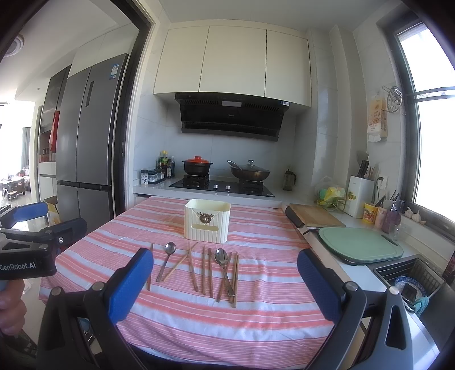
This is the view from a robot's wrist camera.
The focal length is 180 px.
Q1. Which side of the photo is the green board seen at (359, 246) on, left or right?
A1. right

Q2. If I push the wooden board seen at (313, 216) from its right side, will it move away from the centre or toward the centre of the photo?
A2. toward the centre

